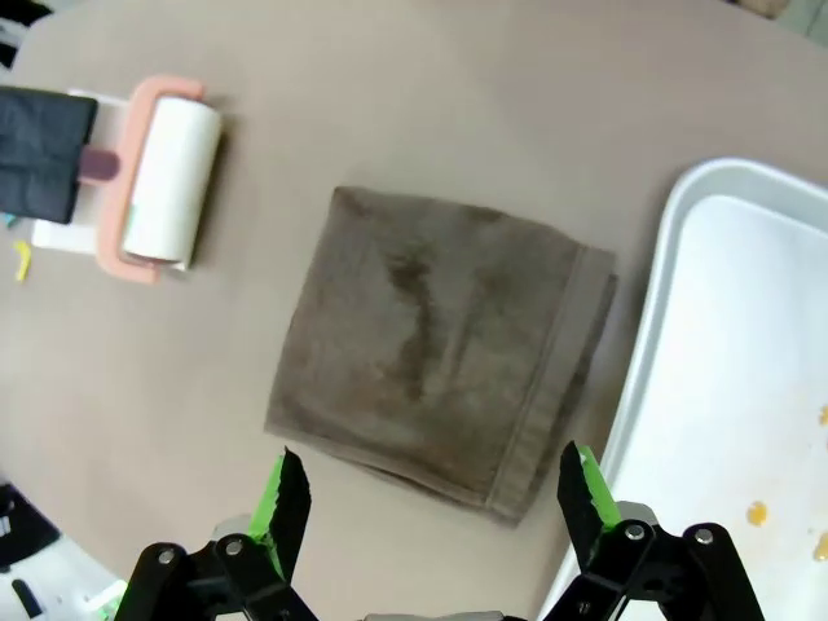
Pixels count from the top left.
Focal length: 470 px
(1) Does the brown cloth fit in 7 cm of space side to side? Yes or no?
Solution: no
